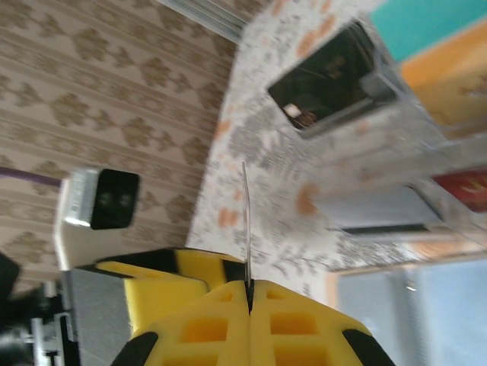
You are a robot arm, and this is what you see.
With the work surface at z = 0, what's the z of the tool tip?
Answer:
I'd estimate 165 mm.
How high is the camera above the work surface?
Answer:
It's 217 mm up.
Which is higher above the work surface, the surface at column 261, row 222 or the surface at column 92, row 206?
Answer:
The surface at column 92, row 206 is higher.
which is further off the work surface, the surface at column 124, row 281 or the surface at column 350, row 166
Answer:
The surface at column 124, row 281 is higher.
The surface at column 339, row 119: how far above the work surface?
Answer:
Its height is 73 mm.
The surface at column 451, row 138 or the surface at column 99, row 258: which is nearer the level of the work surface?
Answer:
The surface at column 451, row 138 is lower.
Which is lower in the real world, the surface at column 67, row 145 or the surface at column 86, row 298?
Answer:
The surface at column 86, row 298 is lower.
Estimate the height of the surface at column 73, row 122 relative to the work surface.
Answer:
Its height is 278 mm.
